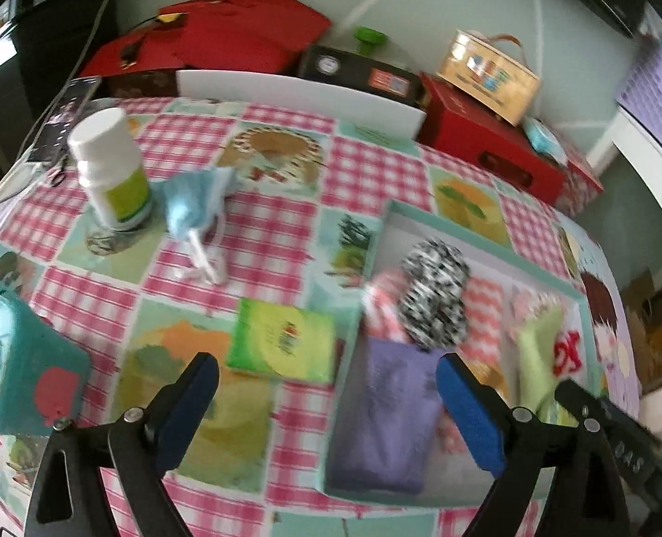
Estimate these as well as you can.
The distance separating the surface at (378, 498) and the surface at (275, 466) is roughly 66 mm.
The depth of the surface at (391, 135) is 357 mm.
The depth at the surface at (493, 314) is 210 mm.
